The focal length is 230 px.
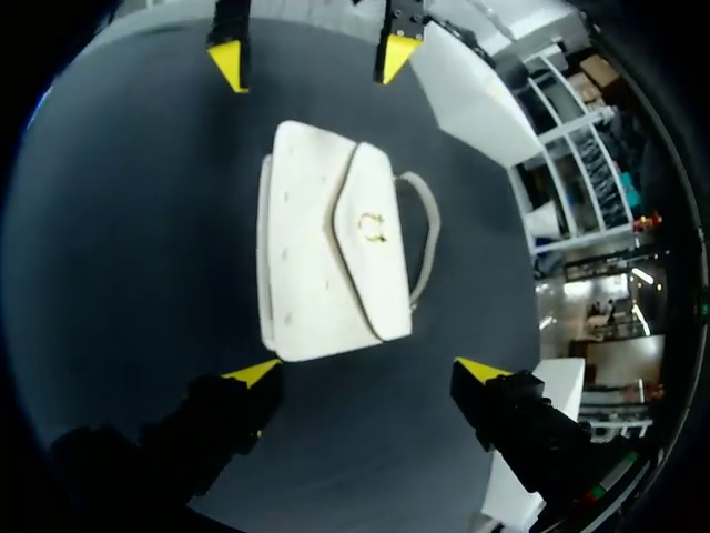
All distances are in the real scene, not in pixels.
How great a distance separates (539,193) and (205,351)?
3146 mm

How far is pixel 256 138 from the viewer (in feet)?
0.690

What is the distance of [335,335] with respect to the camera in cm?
17.0

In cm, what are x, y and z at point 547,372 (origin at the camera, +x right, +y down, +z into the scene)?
(46.7, 25.0, 43.7)

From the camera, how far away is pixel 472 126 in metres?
0.393

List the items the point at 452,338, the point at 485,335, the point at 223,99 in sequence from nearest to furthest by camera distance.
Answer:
the point at 223,99 < the point at 452,338 < the point at 485,335

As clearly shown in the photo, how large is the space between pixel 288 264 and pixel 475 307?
0.308 metres

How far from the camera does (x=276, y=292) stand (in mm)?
152

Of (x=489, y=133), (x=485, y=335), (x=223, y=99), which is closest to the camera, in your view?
(x=223, y=99)

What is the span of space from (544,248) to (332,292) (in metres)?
2.378

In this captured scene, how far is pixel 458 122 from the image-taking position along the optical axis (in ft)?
1.272

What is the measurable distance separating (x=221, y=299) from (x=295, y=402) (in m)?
0.117

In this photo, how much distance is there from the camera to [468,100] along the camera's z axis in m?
0.325

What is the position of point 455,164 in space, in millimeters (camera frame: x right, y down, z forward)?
(174, -217, 403)

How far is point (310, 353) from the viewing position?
0.516 feet

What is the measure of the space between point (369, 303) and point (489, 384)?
0.400 ft

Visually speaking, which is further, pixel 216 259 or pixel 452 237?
pixel 452 237

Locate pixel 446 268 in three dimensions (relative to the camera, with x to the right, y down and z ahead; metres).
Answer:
(0.116, -0.011, 0.328)

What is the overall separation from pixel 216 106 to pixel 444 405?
0.498m

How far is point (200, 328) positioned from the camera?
0.530ft

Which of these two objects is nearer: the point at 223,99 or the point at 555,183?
the point at 223,99

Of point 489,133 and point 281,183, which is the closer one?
point 281,183

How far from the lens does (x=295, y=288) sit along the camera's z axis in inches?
6.29
